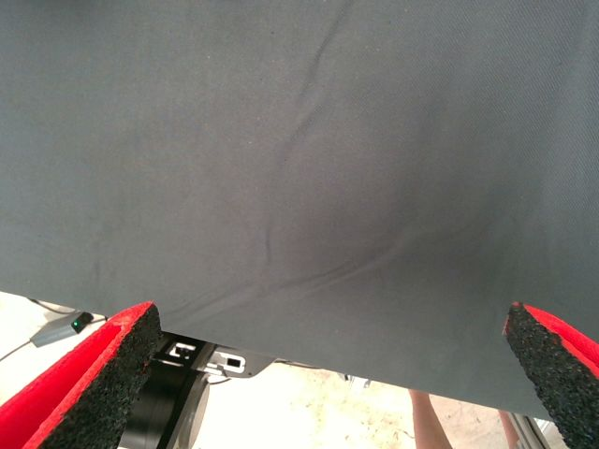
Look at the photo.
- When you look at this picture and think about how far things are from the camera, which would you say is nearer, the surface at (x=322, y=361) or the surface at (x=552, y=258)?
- The surface at (x=552, y=258)
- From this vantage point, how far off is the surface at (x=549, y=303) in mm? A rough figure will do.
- 237 mm
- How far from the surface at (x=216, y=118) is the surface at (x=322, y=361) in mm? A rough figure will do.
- 185 mm
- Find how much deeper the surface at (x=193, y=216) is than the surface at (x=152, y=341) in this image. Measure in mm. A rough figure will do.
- 138 mm
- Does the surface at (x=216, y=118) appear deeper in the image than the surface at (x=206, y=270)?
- No
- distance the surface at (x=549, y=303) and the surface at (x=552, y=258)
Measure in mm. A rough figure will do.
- 34 mm
